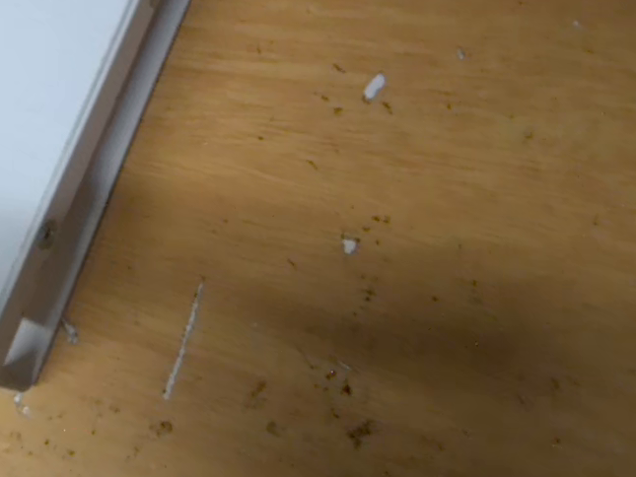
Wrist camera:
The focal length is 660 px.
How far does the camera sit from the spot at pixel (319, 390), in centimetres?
18.2 centimeters

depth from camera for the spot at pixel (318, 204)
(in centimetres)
19.4 centimeters

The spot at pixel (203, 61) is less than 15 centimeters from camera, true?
no

